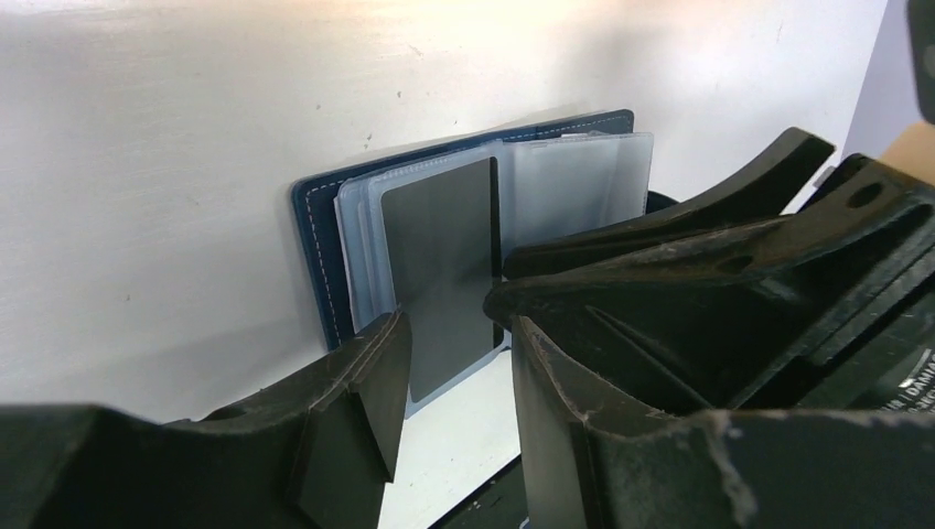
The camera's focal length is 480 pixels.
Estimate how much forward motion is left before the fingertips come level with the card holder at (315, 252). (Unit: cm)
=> 1.6 centimetres.
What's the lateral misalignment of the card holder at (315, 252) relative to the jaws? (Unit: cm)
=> Left: 4.5 centimetres.
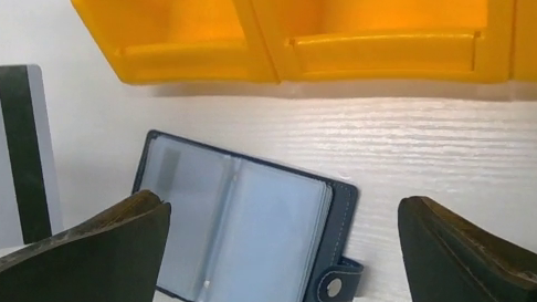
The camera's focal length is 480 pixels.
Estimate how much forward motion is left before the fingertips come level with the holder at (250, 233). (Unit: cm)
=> 6.4 centimetres.
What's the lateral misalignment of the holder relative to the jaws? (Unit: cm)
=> Left: 2.1 centimetres.
